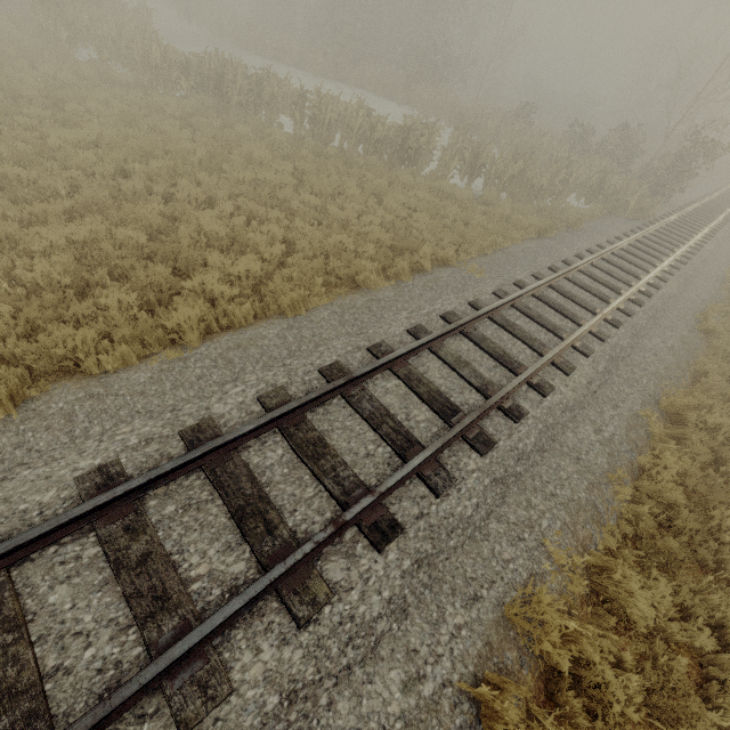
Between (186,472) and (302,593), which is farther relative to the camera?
(186,472)

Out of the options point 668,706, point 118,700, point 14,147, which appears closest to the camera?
point 118,700

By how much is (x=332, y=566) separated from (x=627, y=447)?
5.58 meters

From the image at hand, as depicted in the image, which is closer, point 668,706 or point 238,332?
point 668,706

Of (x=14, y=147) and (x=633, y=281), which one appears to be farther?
(x=633, y=281)

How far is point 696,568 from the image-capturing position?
542cm

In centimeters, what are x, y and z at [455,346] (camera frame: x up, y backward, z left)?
(35, -687, -171)

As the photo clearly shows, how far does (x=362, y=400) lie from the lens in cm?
530

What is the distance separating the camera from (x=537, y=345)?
745cm

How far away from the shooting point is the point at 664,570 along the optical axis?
209 inches

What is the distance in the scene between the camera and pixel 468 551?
4316 millimetres

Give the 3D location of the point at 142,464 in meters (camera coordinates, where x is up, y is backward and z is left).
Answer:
(-1.09, -4.00, 2.45)

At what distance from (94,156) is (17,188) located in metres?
2.09

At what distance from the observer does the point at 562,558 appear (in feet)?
14.7

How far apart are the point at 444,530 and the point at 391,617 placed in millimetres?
1099

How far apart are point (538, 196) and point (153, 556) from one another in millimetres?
19320

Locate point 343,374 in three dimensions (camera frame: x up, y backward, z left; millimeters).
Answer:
(-148, -5578, 322)

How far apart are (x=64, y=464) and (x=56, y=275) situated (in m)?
3.81

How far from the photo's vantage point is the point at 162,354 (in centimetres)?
536

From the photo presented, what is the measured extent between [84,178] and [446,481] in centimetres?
1049

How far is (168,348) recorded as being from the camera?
5.39 metres

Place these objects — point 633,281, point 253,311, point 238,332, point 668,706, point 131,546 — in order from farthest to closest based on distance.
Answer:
point 633,281, point 253,311, point 238,332, point 668,706, point 131,546

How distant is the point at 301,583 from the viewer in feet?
11.5
